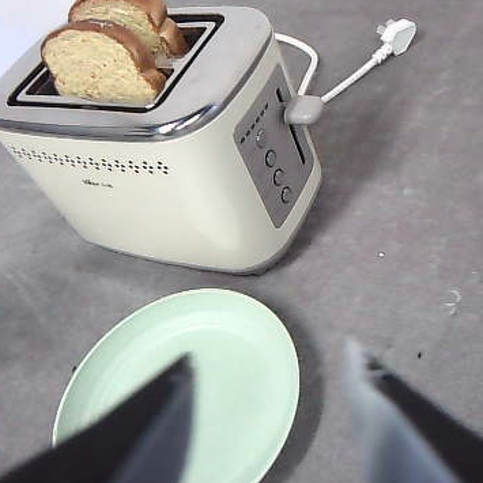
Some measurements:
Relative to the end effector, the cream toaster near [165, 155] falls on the left.
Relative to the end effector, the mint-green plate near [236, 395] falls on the left.
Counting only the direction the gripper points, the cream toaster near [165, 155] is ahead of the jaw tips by 12.1 inches.
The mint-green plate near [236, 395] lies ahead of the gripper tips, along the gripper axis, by 11.0 inches.
